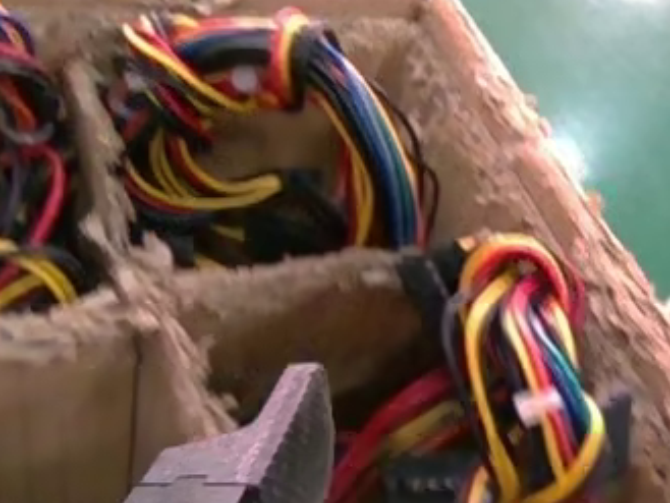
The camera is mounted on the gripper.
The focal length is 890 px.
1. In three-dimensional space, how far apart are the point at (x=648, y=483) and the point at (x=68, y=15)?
17.4 centimeters
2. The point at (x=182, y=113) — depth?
23.1 centimeters
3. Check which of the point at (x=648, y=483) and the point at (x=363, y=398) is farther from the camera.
The point at (x=363, y=398)
